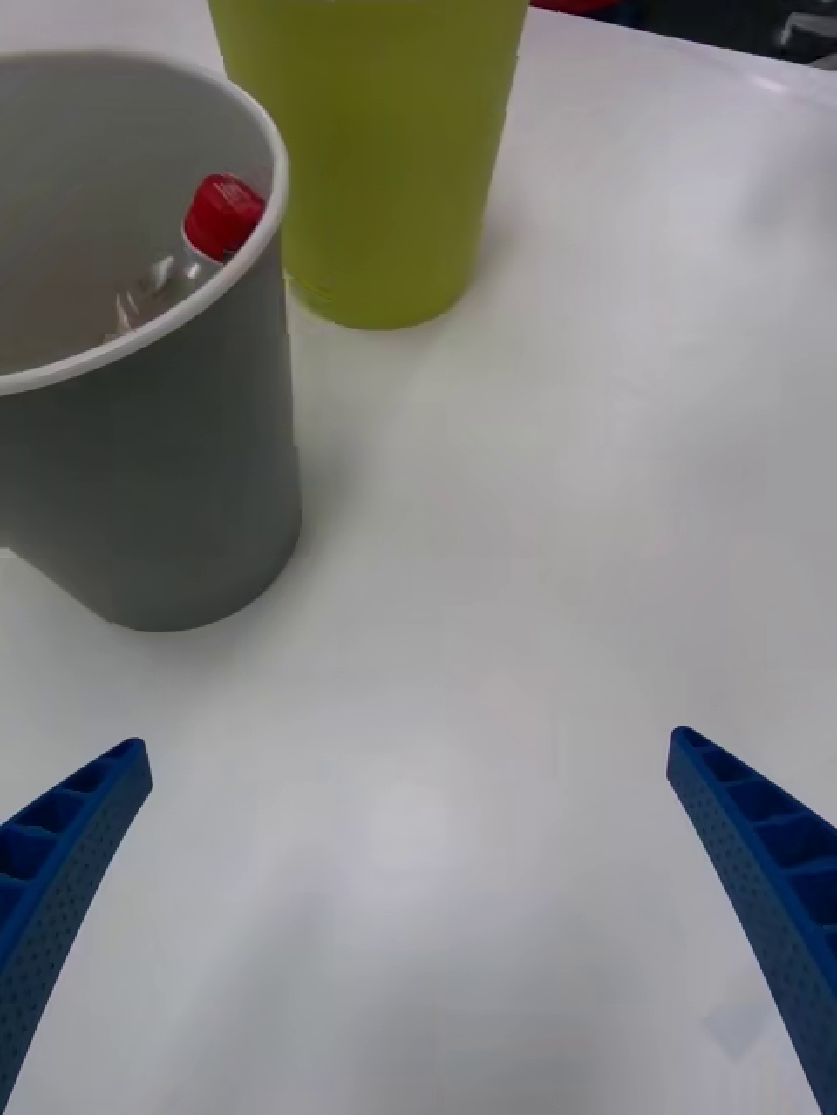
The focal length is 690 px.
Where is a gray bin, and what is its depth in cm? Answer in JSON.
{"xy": [159, 438], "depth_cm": 25.2}
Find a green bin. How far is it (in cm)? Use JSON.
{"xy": [391, 159], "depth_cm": 40.8}
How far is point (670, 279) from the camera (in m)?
0.559
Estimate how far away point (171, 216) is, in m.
0.350
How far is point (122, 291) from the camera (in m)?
0.383
